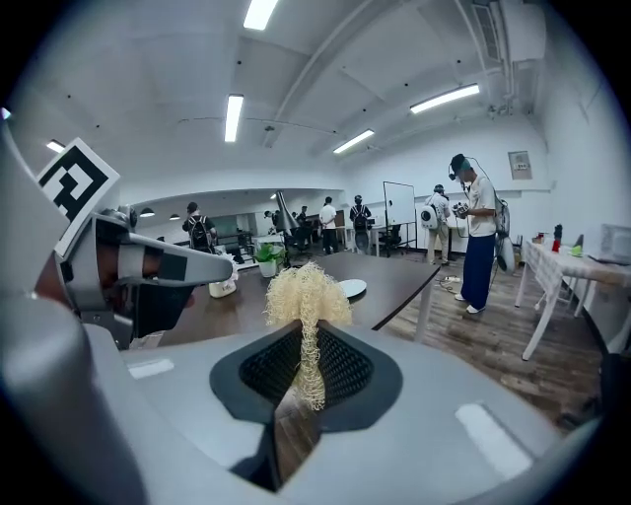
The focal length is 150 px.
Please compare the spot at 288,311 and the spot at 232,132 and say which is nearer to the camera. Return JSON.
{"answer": "spot at 288,311"}
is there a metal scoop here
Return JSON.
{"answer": false}
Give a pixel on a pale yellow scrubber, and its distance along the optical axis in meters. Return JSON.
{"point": [305, 307], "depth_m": 0.1}
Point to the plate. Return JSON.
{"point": [350, 288]}
